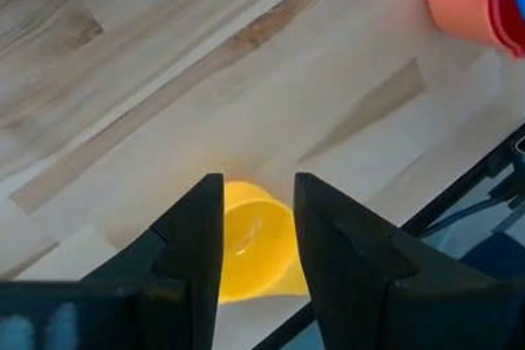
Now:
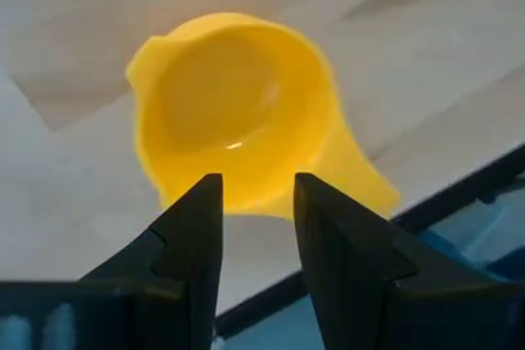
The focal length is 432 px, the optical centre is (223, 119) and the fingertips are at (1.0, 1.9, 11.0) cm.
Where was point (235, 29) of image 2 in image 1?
[242, 205]
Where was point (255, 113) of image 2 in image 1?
[255, 233]
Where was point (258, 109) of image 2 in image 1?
[257, 230]
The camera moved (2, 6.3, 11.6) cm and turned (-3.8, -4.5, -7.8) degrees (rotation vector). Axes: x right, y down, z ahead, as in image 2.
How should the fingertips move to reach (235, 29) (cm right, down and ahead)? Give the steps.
Same point in image 1: (242, 205)
Lens distortion: small
Without the rotation = (242, 205) rotated by (3.8, 4.5, 7.8) degrees = (266, 180)
Shift in y = 180 − 29 = 151 px
Pixels from centre = 180 − 119 = 61 px
Depth = (focal length × move down − pixels from centre × move ahead) / shift = (432 × 6.3 − 61 × 11.6) / 151 = (2721.6 − 707.6) / 151 = 2014 / 151 = 13.3 cm
Right of the camera = (x − centre x) × depth / focal length = (235 − 223) × 13.3 / 432 = 0.4 cm
Down from the camera = (y − centre y) × depth / focal length = (29 − 119) × 13.3 / 432 = -2.8 cm
From the fingertips = (right, down, depth) − fingertips = (0.4, -2.8, 13.3) − (1.0, 1.9, 11.0) = (-0.6, -4.7, 2.3) cm
Between the fingers? no
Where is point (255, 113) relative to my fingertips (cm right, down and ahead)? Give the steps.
Same point in image 1: (255, 233)
Lens distortion: small
Without the rotation = (255, 233) rotated by (3.8, 4.5, 7.8) degrees = (275, 209)
Shift in y = 209 − 113 = 96 px
Pixels from centre = 209 − 119 = 90 px
Depth = (focal length × move down − pixels from centre × move ahead) / shift = (432 × 6.3 − 90 × 11.6) / 96 = (2721.6 − 1044) / 96 = 1677.6 / 96 = 17.5 cm
Right of the camera = (x − centre x) × depth / focal length = (255 − 223) × 17.5 / 432 = 1.3 cm
Down from the camera = (y − centre y) × depth / focal length = (113 − 119) × 17.5 / 432 = -0.2 cm
From the fingertips = (right, down, depth) − fingertips = (1.3, -0.2, 17.5) − (1.0, 1.9, 11.0) = (0.3, -2.1, 6.5) cm
Between the fingers? no
